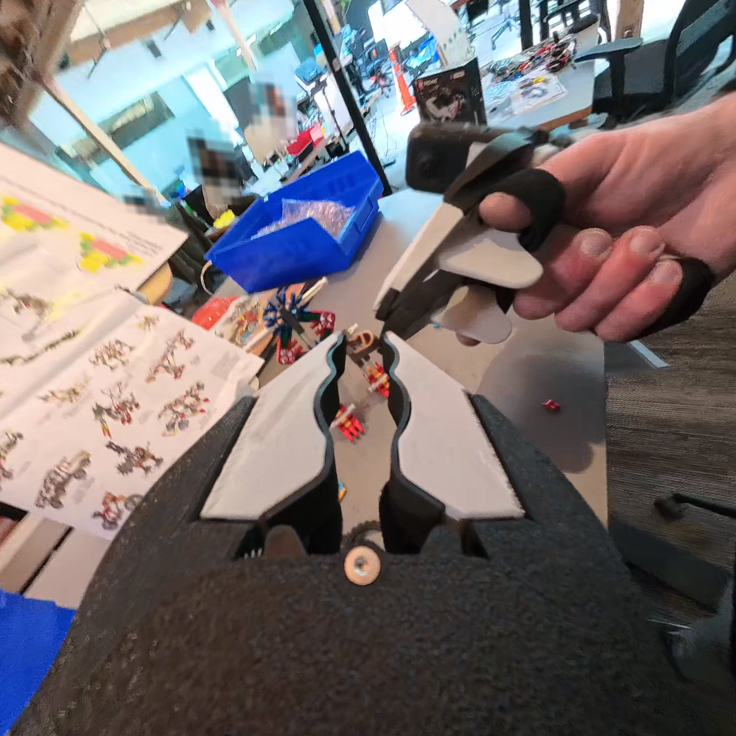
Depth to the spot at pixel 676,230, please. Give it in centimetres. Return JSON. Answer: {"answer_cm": 15.8}
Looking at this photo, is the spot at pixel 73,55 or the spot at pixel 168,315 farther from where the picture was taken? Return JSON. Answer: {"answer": "spot at pixel 73,55"}
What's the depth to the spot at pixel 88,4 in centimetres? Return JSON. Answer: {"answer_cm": 422.8}
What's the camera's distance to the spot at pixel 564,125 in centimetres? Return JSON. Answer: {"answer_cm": 123.6}
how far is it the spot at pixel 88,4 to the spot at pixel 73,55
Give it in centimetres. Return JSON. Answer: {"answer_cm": 76.1}
